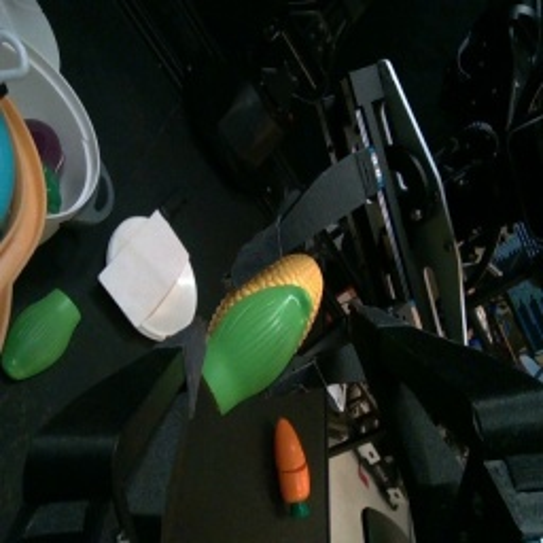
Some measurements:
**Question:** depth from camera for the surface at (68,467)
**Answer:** ~6.9 cm

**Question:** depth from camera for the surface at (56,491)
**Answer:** ~6.8 cm

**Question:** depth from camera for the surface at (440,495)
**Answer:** ~10.0 cm

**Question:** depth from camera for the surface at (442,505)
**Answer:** ~9.9 cm

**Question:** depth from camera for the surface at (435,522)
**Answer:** ~9.8 cm

